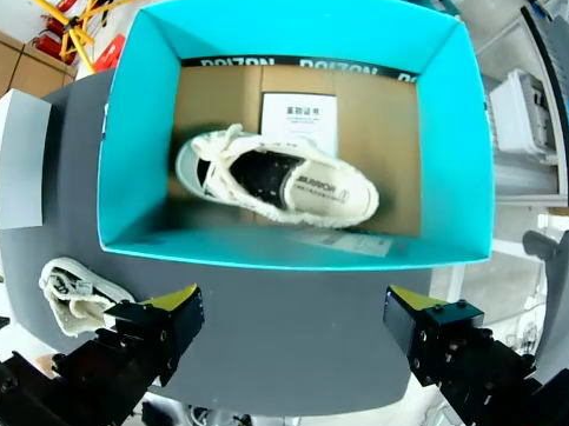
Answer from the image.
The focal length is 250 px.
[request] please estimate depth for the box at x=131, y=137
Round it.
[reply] 24 cm
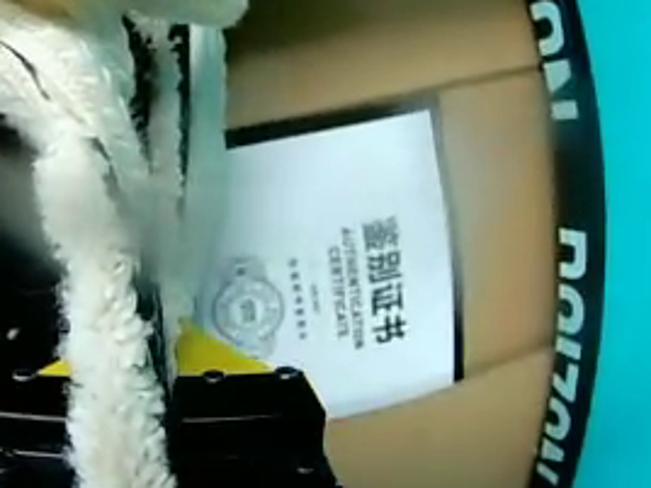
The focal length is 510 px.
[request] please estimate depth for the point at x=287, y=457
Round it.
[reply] 8 cm
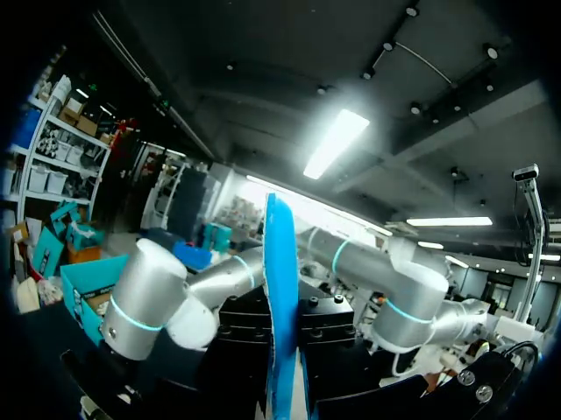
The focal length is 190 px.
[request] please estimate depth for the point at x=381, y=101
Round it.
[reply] 176 cm
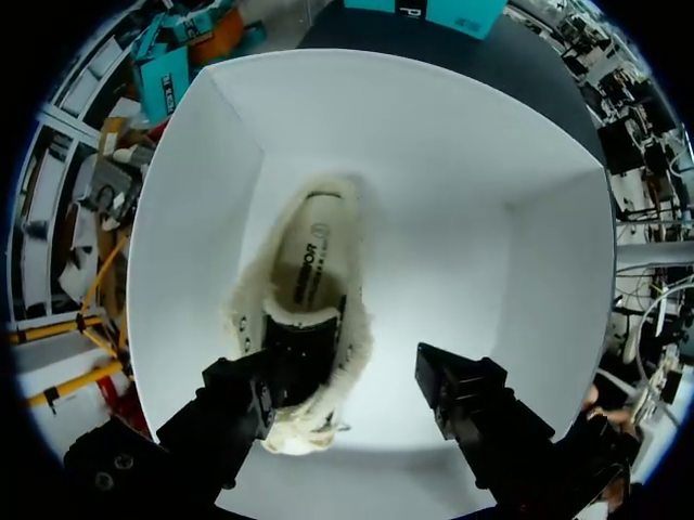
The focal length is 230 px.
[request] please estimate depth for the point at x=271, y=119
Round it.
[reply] 15 cm
